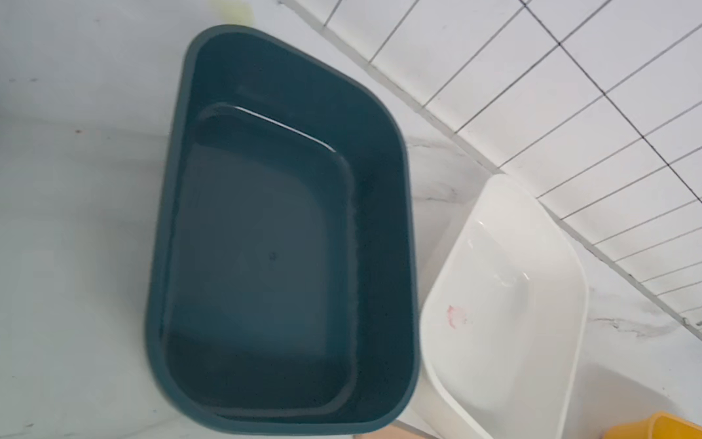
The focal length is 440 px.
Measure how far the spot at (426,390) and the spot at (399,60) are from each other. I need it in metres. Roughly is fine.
around 0.34 metres
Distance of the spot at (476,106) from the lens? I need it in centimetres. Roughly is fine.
around 52 centimetres
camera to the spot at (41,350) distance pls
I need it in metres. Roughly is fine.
around 0.24 metres
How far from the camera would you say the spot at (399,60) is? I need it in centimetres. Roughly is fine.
around 50 centimetres
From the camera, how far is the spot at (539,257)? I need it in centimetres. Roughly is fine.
around 46 centimetres
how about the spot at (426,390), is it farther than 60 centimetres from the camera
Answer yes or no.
no
